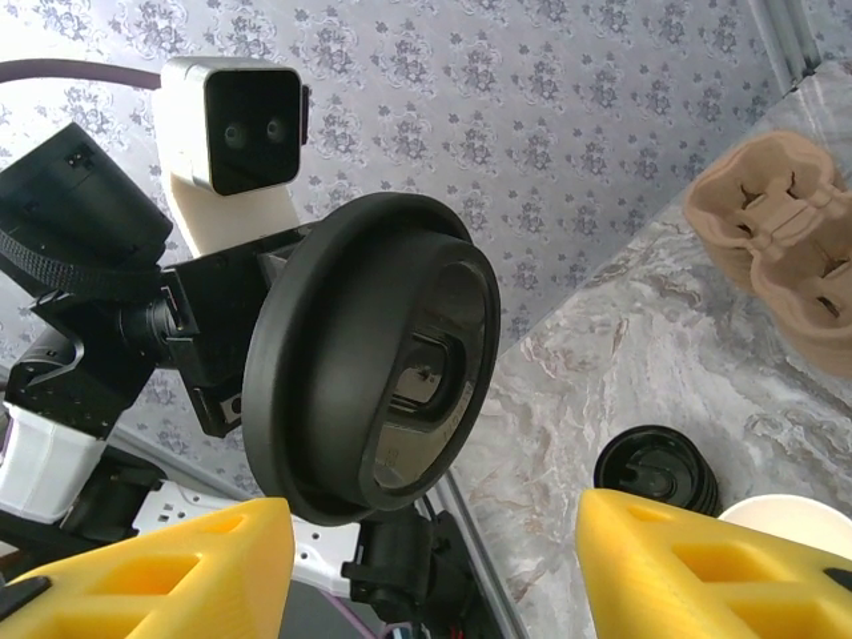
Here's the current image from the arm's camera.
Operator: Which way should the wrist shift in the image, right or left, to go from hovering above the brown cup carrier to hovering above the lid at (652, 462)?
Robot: left
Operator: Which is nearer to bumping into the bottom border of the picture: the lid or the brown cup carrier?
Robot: the lid
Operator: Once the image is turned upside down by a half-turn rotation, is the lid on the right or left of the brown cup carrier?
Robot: right
